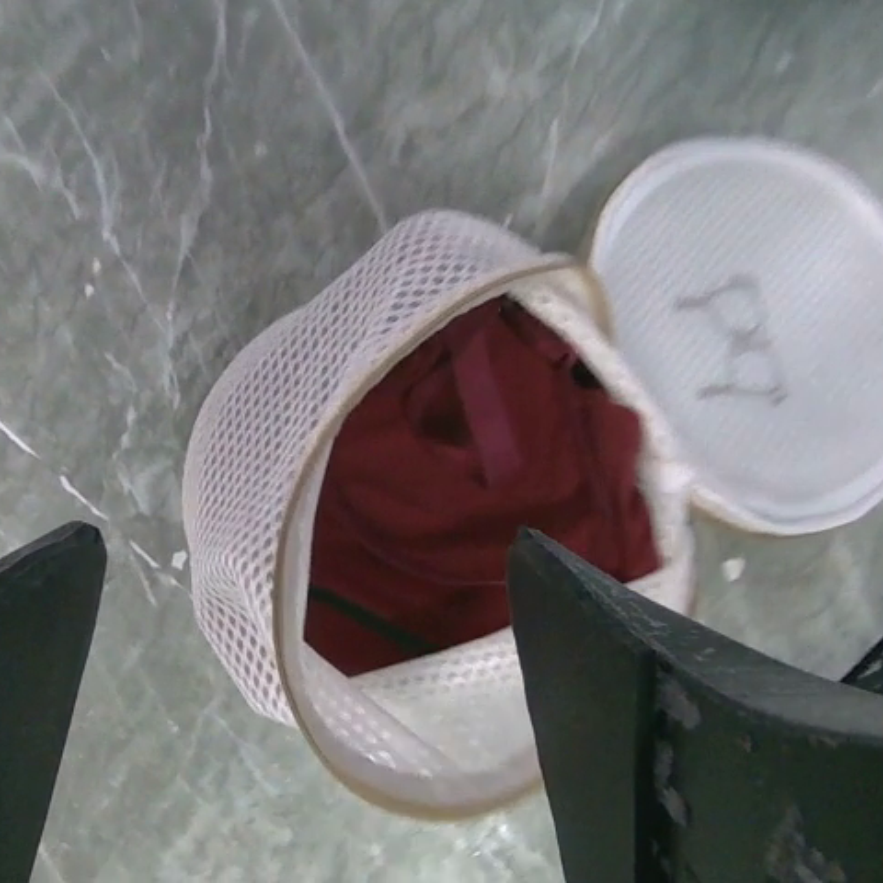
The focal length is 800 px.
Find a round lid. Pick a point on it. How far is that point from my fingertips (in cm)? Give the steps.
Where the fingertips would meet: pixel (301, 540), depth ≈ 14.9 cm
Round lid: pixel (756, 265), depth ≈ 33.1 cm
Forward = object depth - fingertip depth = 33.1 - 14.9 = 18.2 cm
Right of the fingertips ≈ 18.3 cm
Down from the fingertips ≈ -9.3 cm
Straight-line distance = sqrt(forward^2 + right^2 + down^2) = sqrt(18.2^2 + 18.3^2 + (-9.3)^2) = 27.4 cm
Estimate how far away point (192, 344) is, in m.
0.339
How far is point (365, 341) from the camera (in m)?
0.210
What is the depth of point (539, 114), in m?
0.332
